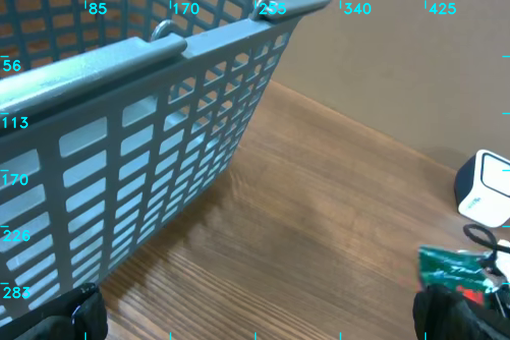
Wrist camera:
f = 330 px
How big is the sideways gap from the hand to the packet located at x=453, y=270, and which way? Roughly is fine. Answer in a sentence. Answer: Laterally, the packet located at x=453, y=270 lies away from the gripper tips by 0.26 meters to the right.
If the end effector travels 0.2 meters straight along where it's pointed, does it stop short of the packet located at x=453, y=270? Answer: Yes.
